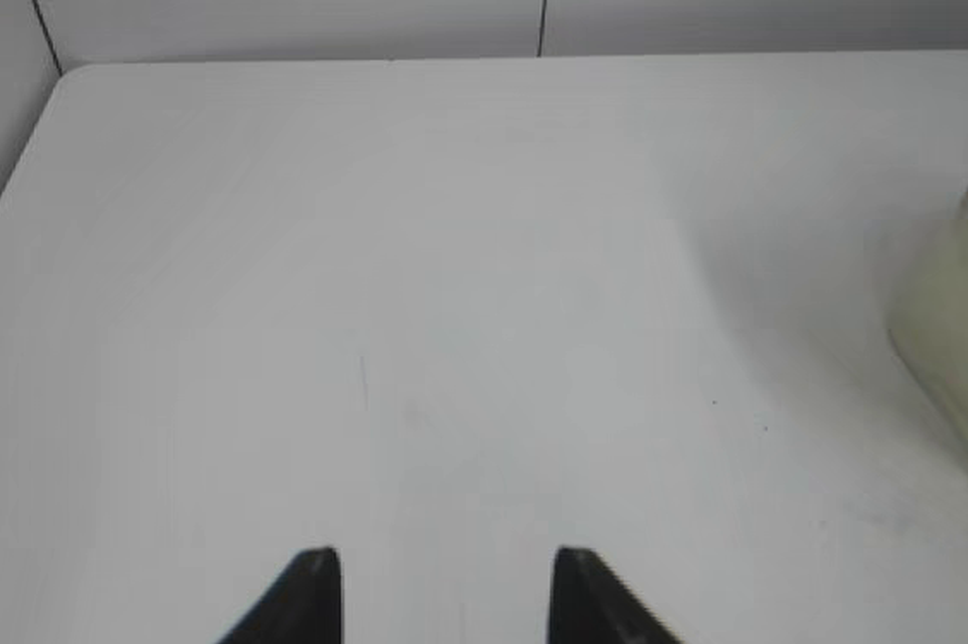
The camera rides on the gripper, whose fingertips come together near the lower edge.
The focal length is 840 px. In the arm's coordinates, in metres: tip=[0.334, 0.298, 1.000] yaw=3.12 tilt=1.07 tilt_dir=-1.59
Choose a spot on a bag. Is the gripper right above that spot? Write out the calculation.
Bag: pixel (939, 309)
Going straight down, the gripper lands: below the picture
Offset right in the picture ≈ 0.238 m
Offset up in the picture ≈ 0.238 m
Picture right, in the arm's axes = (cos(yaw), sin(yaw)) = (cos(3.12), sin(3.12)) = (-1.000, 0.022)
Picture up, in the arm's axes = (-sin(yaw), cos(yaw)) = (-0.022, -1.000)
Move = offset right × picture right + offset up × picture up = 0.238 × (-1.000, 0.022) + 0.238 × (-0.022, -1.000) = (-0.243, -0.233) m
New position = tip + move = (0.334, 0.298) + (-0.243, -0.233) = (0.091, 0.065) m
Length of the move = √((-0.243)² + (-0.233)²) = 0.337 m
Lined up (within 0.02 m)? 0.337 ≥ 0.02, so no
